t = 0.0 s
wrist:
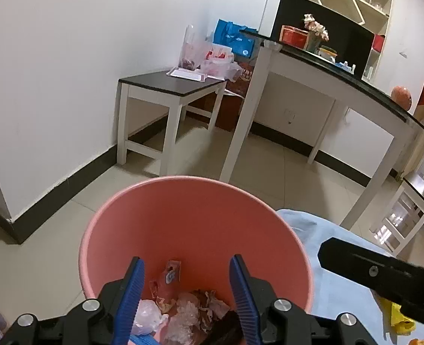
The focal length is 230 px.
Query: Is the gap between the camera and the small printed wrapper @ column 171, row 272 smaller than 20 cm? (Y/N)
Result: N.
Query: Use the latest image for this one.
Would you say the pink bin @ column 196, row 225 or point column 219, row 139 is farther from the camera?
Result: Point column 219, row 139.
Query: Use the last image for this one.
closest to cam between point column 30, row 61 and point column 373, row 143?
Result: Point column 30, row 61.
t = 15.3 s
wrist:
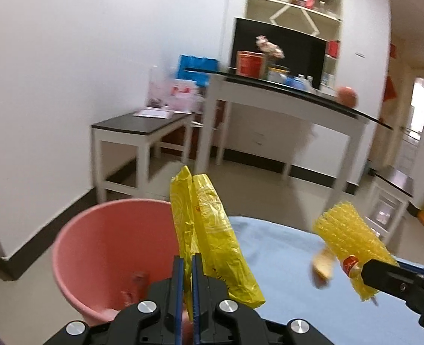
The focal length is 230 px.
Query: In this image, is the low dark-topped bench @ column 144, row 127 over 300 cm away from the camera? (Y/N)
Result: N.
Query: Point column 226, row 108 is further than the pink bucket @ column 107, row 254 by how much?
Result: 150.7 cm.
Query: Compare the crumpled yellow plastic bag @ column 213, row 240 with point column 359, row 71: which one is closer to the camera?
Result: The crumpled yellow plastic bag @ column 213, row 240.
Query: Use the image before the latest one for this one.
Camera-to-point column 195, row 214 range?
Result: 29.7 cm.
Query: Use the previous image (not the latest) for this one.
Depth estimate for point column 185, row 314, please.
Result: 30.2 cm.
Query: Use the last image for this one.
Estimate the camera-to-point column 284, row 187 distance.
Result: 183.3 cm.
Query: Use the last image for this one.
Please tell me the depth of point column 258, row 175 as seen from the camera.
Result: 194.3 cm.
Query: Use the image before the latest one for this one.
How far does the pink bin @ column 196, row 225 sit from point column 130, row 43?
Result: 92.3 cm.
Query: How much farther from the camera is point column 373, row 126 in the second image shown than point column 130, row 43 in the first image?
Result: 91.9 cm.
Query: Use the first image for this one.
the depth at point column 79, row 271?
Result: 14.1 cm.
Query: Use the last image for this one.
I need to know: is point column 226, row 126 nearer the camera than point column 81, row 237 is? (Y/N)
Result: N.
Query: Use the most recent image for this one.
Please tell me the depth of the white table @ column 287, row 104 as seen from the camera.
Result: 80.3 cm.
